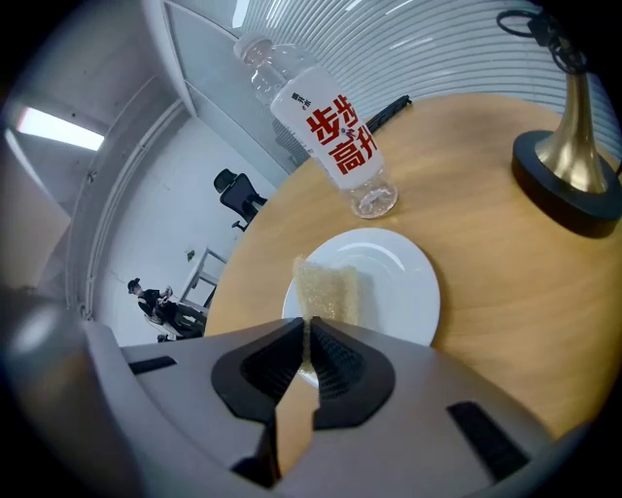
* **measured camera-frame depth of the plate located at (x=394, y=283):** 109 mm
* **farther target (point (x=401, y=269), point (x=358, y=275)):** point (x=358, y=275)
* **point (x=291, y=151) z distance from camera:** 1247 mm
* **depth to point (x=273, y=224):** 416 mm
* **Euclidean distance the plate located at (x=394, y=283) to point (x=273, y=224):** 365 mm
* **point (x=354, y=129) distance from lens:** 101 mm
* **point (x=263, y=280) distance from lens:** 267 mm
